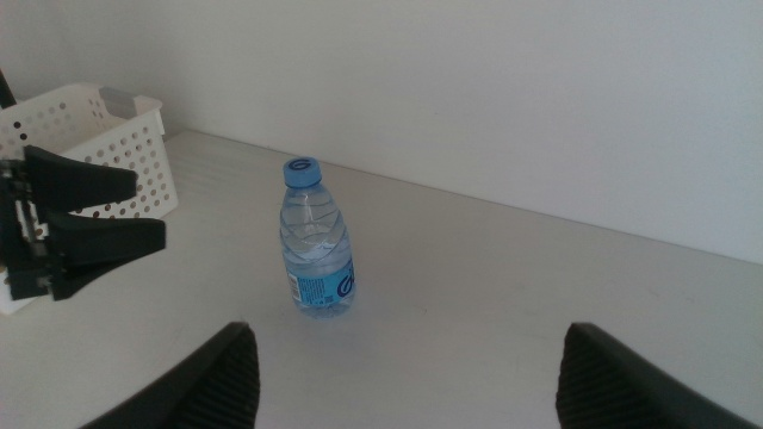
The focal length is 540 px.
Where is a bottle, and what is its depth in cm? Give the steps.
Pixel: (318, 243)
Endpoints: (281, 243), (347, 230)
Apparent span = √((347 − 281)² + (243 − 230)²) = 67 px
Actual span ≈ 6.3 cm
Distance from the camera = focal length × actual span / apparent span = 540 × 6.3 / 67 = 50.8 cm
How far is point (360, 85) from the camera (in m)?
0.686
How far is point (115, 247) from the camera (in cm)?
33.4
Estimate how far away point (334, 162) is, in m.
0.787
